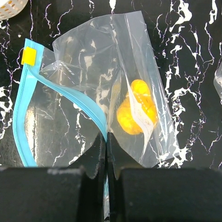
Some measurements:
- I want to know how far the yellow fruit near (128, 119) is from the camera. Use a full sentence.
- The estimated depth of the yellow fruit near (128, 119) from the camera is 29.3 centimeters.
- Depth reading at the point at (11, 131)? Use a full sentence.
- The distance between the lens and the point at (11, 131) is 31.3 centimeters.
- Say the depth of the point at (96, 96). Tell me briefly.
- The point at (96, 96) sits 31.6 centimeters from the camera.
- How far is the open zip-top bag near (78, 115) from me, looking through this camera? Use a full sentence.
- Measured from the camera, the open zip-top bag near (78, 115) is 32.0 centimeters away.
- Judge whether the point at (134, 27) lies more than 21 centimeters away from the camera. (Y/N)
- Y.
- What's the length of the vector from the open zip-top bag near (78, 115) to the point at (45, 9)? Use a full sentence.
- The real-world distance between the open zip-top bag near (78, 115) and the point at (45, 9) is approximately 18.7 centimeters.
